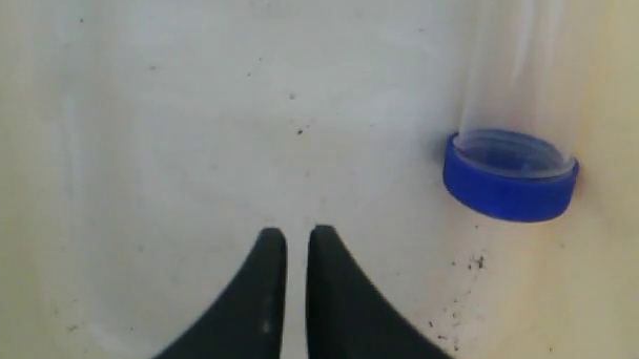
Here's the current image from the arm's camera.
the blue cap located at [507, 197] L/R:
right
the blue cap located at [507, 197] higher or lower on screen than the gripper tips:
higher
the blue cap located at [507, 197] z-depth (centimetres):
13
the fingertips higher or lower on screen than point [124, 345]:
higher
